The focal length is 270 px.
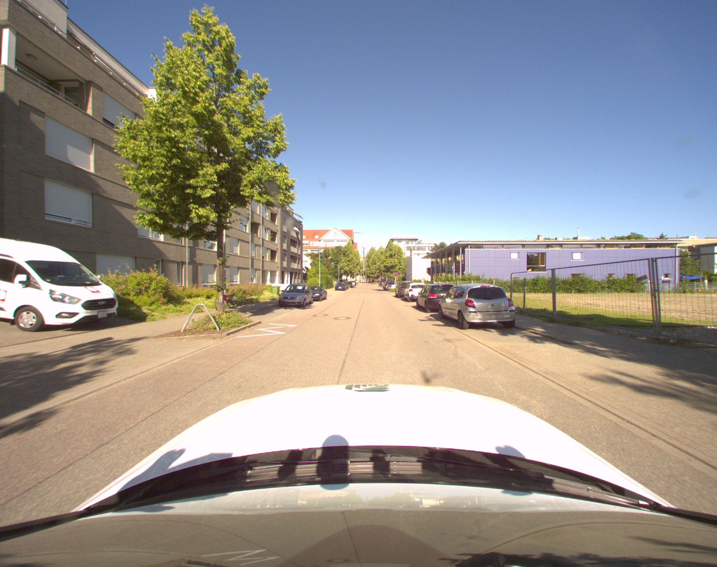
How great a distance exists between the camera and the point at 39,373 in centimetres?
463

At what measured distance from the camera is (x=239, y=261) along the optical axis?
97.4 ft

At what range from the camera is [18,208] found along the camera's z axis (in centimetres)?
1098

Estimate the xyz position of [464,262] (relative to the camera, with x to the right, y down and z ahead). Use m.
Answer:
(14.72, -2.83, 39.09)

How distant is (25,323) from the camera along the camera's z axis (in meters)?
7.27

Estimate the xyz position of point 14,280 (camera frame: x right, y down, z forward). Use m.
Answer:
(-9.48, -0.05, 7.28)

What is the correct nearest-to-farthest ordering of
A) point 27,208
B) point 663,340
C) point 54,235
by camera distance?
point 663,340, point 27,208, point 54,235

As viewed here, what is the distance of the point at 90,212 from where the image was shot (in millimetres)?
14003

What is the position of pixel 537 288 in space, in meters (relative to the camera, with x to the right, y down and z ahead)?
(18.55, 0.70, 28.66)

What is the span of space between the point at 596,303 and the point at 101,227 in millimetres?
27913

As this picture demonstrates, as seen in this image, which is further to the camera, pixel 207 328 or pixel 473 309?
pixel 207 328

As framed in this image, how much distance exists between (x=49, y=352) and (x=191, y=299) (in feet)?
37.4

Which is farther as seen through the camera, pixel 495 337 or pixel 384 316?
pixel 384 316

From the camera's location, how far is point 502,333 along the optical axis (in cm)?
799

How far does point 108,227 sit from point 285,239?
30742 mm

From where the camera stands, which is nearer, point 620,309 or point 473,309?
point 473,309

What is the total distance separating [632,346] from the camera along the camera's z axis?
19.6 ft

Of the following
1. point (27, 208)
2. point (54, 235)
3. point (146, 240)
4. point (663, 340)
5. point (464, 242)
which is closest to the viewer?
point (663, 340)

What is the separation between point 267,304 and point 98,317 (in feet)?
31.7

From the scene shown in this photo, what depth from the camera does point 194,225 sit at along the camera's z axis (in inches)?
353

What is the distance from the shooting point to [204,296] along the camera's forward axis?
58.9 ft

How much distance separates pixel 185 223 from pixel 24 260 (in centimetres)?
404

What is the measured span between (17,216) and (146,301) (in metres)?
5.54
